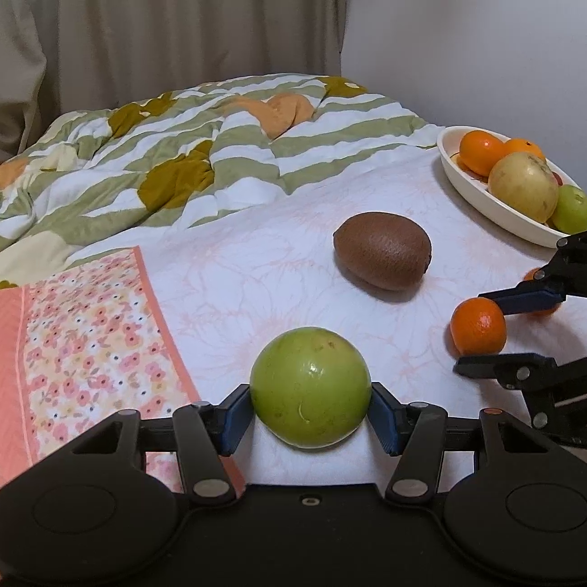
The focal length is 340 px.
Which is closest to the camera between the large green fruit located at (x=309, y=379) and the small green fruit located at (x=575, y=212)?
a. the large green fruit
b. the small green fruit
a. the large green fruit
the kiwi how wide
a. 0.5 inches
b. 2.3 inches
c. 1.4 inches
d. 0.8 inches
b. 2.3 inches
